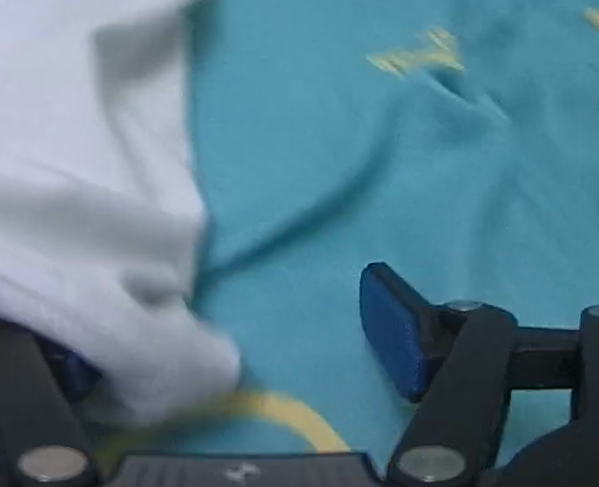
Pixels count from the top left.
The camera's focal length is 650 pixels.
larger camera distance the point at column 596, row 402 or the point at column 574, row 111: point at column 574, row 111
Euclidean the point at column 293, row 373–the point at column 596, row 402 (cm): 10.6
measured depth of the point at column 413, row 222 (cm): 21.2
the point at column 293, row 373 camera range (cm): 17.1
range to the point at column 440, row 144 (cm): 23.4
